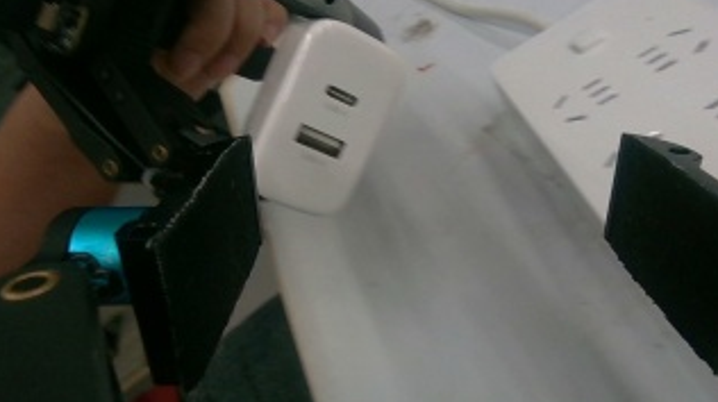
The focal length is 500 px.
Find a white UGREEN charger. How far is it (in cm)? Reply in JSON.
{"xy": [330, 91], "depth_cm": 13.2}
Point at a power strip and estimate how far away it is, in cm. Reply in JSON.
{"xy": [644, 67], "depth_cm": 19.9}
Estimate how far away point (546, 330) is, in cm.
18.4
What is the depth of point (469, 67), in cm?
31.6
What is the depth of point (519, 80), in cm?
23.4
